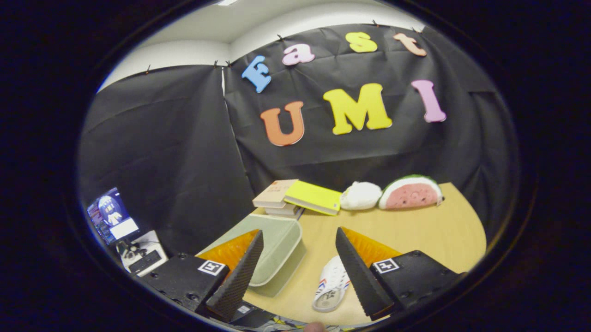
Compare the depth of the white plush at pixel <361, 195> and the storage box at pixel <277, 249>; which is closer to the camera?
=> The storage box.
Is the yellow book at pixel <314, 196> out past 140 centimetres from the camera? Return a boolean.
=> false
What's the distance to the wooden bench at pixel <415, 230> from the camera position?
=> Roughly 34.7 centimetres from the viewpoint.
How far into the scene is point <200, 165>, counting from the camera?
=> Looks like 86.4 centimetres.
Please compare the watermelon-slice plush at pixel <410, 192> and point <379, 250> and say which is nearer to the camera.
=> Should be point <379, 250>.
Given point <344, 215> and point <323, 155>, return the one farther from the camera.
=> That's point <323, 155>.
